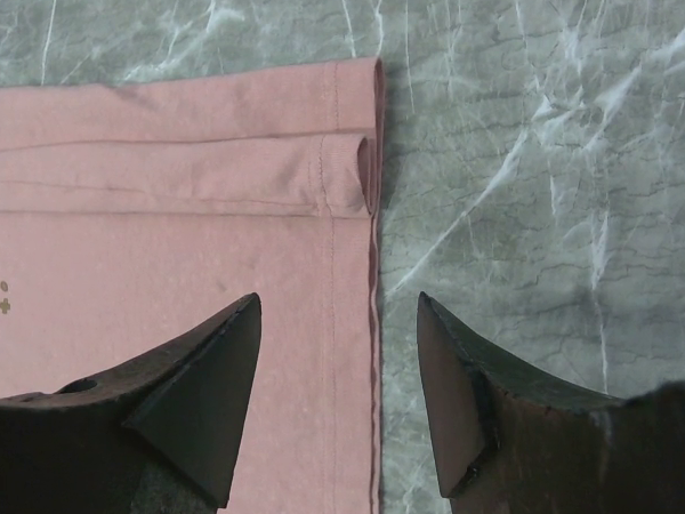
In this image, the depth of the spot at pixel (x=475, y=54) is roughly 19.1 centimeters.
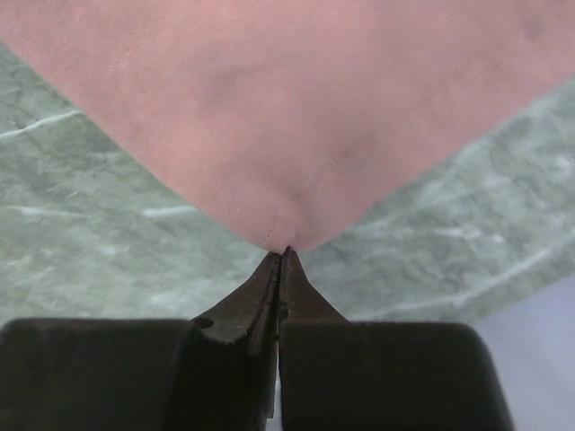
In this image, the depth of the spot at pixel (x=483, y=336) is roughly 22.5 centimeters.
